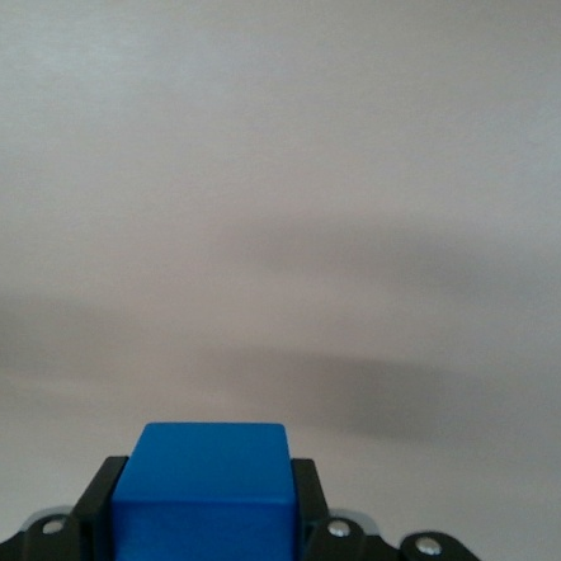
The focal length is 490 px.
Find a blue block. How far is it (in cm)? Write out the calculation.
Location: (204, 498)
Endpoints: (113, 515), (295, 515)
Size in the image = 295 - 113 = 182 px
Physical size ≈ 4.6 cm
Distance from the camera = focal length * physical size / size in the image = 490 * 4.6 / 182 = 12.4 cm
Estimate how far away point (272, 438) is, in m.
0.153
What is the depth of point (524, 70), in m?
0.275
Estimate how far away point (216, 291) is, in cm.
32.5
